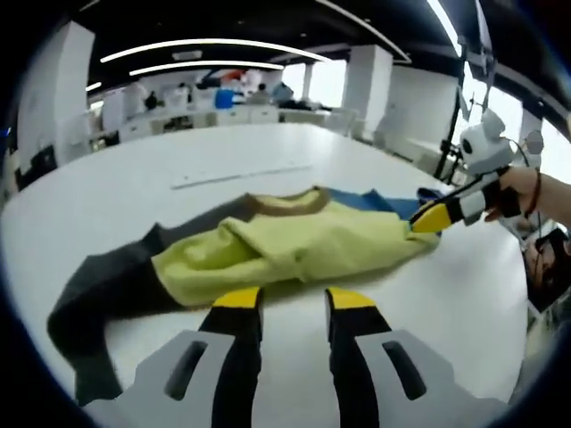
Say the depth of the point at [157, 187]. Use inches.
10.9in from the camera.
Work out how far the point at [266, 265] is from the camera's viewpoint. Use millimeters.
Somewhere near 138mm.
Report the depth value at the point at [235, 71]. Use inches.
Around 180.7in.
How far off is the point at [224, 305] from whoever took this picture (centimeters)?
Maybe 8.5cm.
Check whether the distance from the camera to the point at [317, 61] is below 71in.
No.
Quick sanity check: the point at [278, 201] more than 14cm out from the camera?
Yes.
